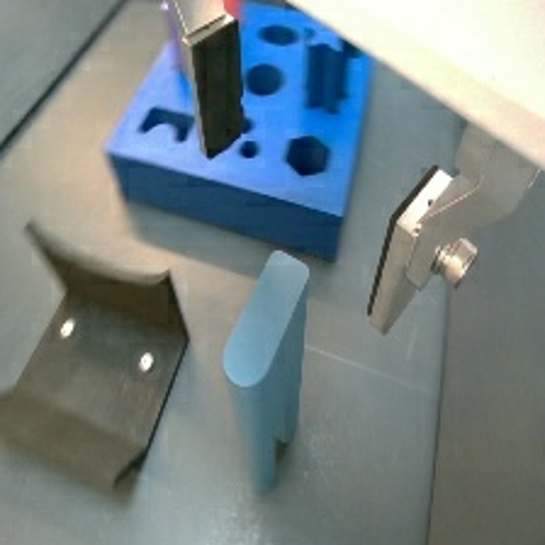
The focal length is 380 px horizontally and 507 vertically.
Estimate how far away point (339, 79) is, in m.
0.360
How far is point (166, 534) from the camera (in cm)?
26.3
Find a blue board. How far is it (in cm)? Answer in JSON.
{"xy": [285, 181], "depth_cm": 33.5}
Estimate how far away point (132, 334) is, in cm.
32.1
